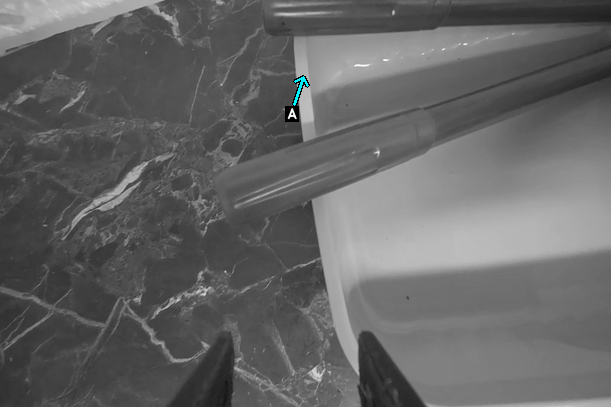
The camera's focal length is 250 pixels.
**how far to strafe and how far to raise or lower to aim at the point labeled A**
Right by 5 mm, then up by 82 mm

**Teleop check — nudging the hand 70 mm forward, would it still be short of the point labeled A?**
Yes

